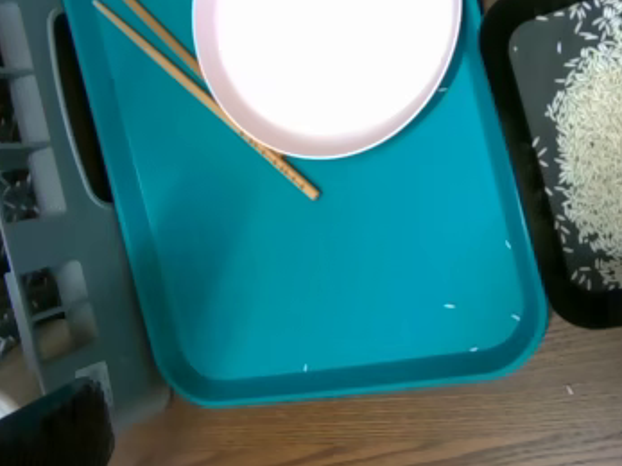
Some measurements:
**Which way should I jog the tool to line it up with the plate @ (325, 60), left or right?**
left

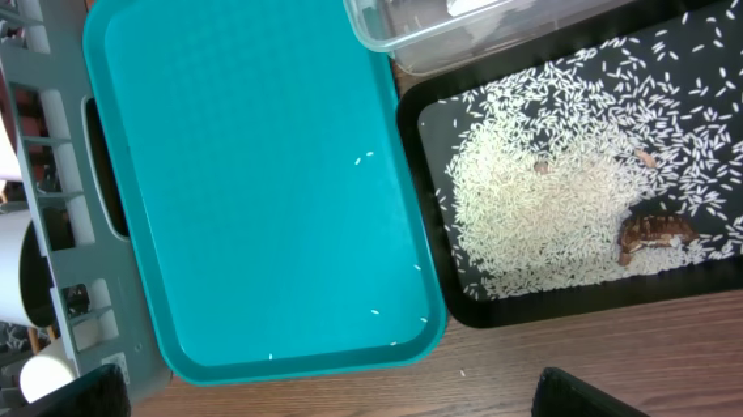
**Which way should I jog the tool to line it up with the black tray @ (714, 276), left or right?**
right

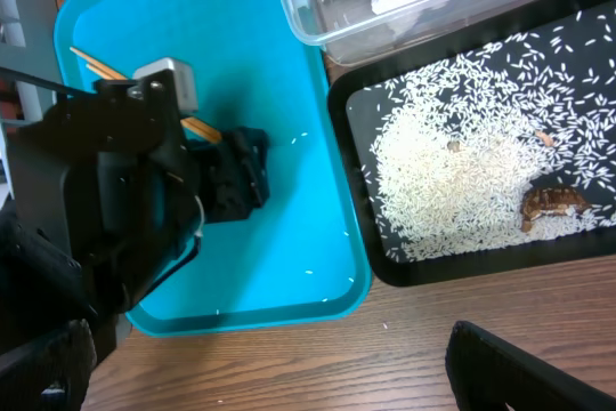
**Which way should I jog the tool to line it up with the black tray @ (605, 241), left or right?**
right

